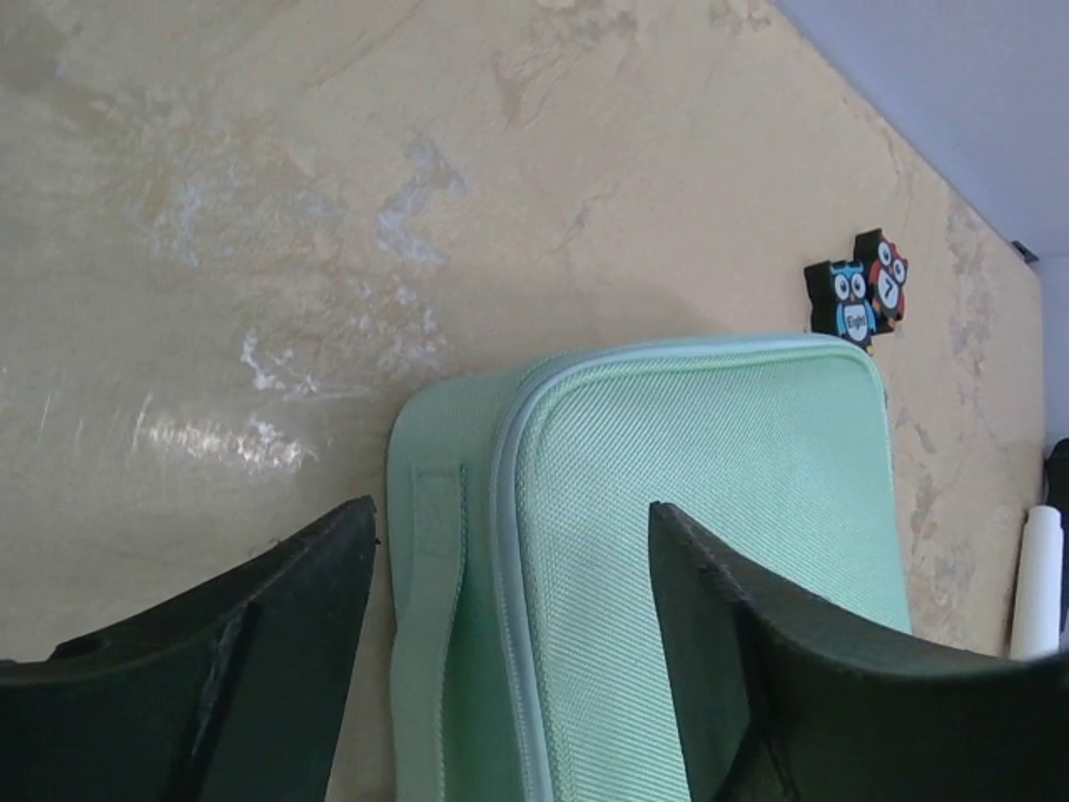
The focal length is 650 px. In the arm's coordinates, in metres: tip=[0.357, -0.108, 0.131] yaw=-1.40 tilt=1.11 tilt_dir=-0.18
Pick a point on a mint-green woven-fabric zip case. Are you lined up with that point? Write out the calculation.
Mint-green woven-fabric zip case: pixel (531, 697)
Where the gripper would land if lowered vertically: (339, 512)
Error right in the image ≈ 0.023 m
Error up in the image ≈ -0.049 m
Image right, in the arm's axes = (cos(yaw), sin(yaw)) = (cos(-1.40), sin(-1.40)) = (0.170, -0.985)
Image up, in the arm's axes = (-sin(yaw), cos(yaw)) = (0.985, 0.170)
Move = error right * image right + error up * image up = 0.023 * (0.170, -0.985) + (-0.049) * (0.985, 0.170) = (-0.044, -0.031) m
Target = tip + move = (0.357, -0.108) + (-0.044, -0.031) = (0.313, -0.139) m
Length of the move = sqrt((-0.044)^2 + (-0.031)^2) = 0.054 m
Lined up (within 0.02 m)? 0.054 >= 0.02, so no
